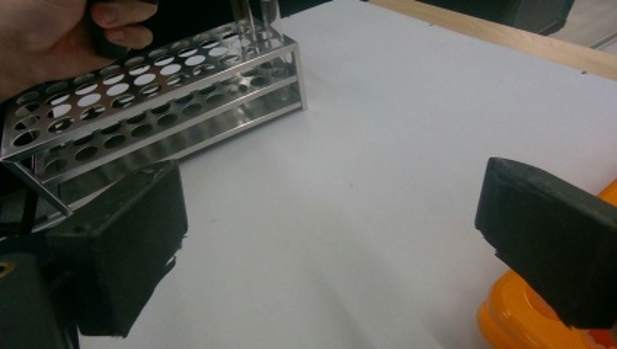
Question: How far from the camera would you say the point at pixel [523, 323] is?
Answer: The point at pixel [523, 323] sits about 0.130 metres away.

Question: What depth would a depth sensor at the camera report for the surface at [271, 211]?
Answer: Approximately 0.248 metres.

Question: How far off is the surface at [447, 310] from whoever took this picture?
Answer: 0.182 metres or so.

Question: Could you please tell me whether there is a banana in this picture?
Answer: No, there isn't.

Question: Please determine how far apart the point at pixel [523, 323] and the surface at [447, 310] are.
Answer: My estimate is 0.055 metres.

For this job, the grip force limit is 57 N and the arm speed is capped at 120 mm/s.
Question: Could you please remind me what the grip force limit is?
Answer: 57 N

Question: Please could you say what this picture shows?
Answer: It shows a gripper's view of a white table with a metal test tube rack, a person's hand and part of an orange object.

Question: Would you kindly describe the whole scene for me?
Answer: Two dark gripper jaws frame a white work surface from the left and right. A shiny metal rack with rows of round holes stands at the upper left, with a few clear glass tubes at its far end and a hand above its near end. A bright orange object is partly visible at the lower right.

